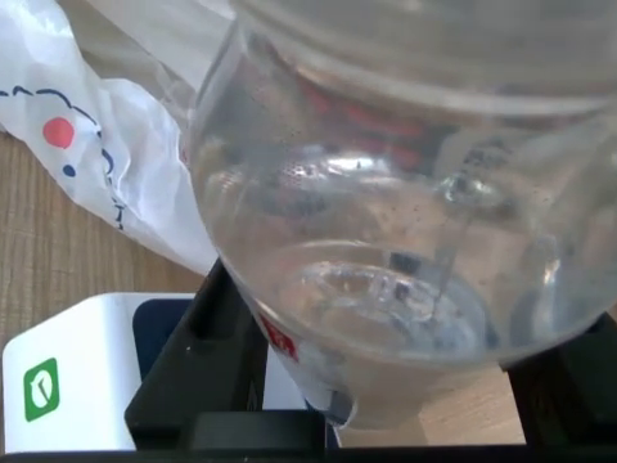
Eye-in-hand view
What's the camera depth reading for pixel column 21, row 302? Tell me briefly.
Close to 186mm.
Could you work out the distance between pixel column 100, row 226 and pixel column 95, row 291? Tell me briefly.
roughly 41mm
What's the depth of pixel column 66, row 419 in this frame? Tell me briefly.
Close to 143mm.
Figure out the depth difference between pixel column 158, row 133 and the closer pixel column 57, row 381
Tell me briefly.
47mm farther.
How far is pixel column 100, row 226 from where the picture was taken? Tell me briefly.
It's roughly 241mm from the lens.
Let me know whether pixel column 95, row 291 is farther from the camera than 100mm.
Yep.
What is the distance between the camera and pixel column 54, row 207? Tell me briefly.
Roughly 224mm.
Find the real distance, not the image one, between pixel column 158, row 133 and pixel column 66, row 419. Tell me briefly.
Around 121mm.
